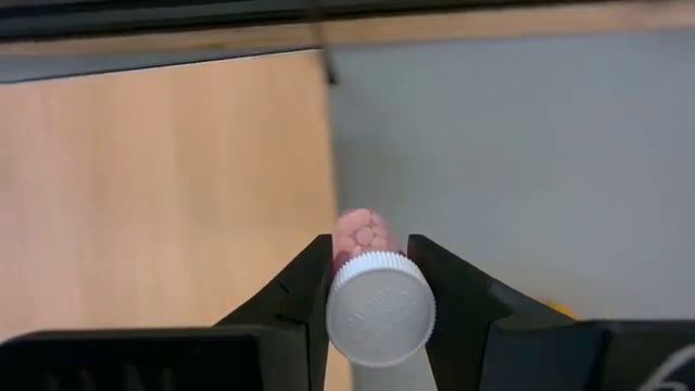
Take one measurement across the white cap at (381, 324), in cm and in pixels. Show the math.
Actual size ~ 2.7 cm
Edge pixels: (381, 252), (381, 366)
Size in pixels = 366 - 252 = 114 px
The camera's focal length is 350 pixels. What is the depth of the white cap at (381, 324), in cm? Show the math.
Distance from the camera = focal length * actual size / size in pixels = 350 * 2.7 / 114 = 8.3 cm
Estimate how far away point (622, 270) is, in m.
0.213
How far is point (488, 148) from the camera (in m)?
0.211
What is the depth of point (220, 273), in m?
0.179
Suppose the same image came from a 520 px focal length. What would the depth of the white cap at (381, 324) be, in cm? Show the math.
Distance from the camera = focal length * actual size / size in pixels = 520 * 2.7 / 114 = 12.3 cm
